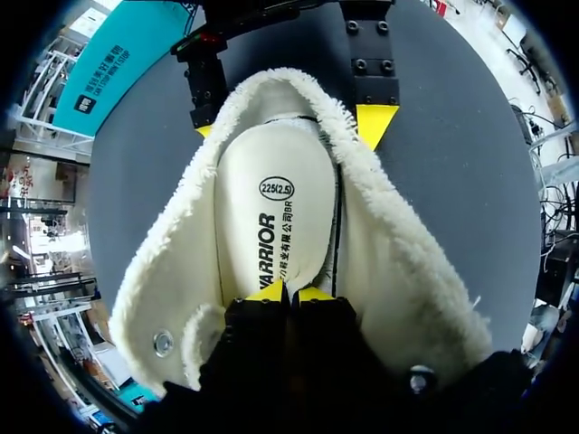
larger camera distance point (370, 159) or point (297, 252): point (297, 252)
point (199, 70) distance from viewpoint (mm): 79
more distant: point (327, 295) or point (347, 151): point (327, 295)
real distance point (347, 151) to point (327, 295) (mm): 66
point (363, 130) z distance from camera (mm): 78
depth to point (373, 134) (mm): 78
